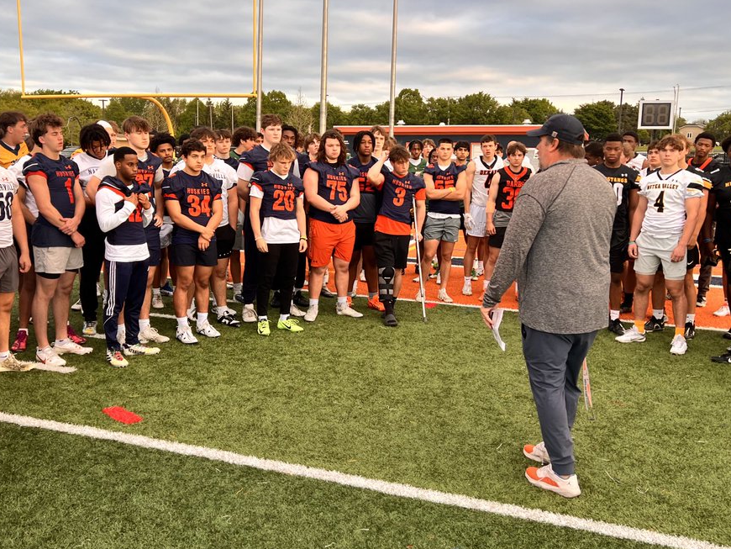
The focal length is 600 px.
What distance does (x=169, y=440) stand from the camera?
3.97 m

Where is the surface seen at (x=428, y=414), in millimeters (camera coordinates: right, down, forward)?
(467, 1061, 4586)

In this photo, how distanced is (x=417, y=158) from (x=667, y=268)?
19.8ft

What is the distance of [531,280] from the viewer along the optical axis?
11.0ft

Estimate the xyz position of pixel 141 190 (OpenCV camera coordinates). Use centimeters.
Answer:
(-200, -75, 521)

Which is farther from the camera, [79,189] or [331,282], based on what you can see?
[331,282]

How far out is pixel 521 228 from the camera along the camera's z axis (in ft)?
10.6

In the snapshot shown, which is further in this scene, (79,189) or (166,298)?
(166,298)

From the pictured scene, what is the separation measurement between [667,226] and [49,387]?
595 centimetres

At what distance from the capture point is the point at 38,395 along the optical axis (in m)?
4.59

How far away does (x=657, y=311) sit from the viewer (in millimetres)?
7023

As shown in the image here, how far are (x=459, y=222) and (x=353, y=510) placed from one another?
5806mm

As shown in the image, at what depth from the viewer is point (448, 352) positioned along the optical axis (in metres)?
6.04

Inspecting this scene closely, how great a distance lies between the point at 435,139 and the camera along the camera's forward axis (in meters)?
37.9

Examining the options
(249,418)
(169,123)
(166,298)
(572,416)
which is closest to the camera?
(572,416)

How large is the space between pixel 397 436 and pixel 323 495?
926 millimetres

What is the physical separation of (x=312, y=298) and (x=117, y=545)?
4350 mm

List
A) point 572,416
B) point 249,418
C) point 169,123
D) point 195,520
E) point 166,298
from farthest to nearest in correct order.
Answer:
1. point 169,123
2. point 166,298
3. point 249,418
4. point 572,416
5. point 195,520

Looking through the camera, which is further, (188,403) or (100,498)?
(188,403)

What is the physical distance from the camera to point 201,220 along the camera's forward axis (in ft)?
19.5

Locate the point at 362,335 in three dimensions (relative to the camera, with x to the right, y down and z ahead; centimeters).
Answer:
(-4, 66, 653)

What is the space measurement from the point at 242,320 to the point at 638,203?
464 centimetres

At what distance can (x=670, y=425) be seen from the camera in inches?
179
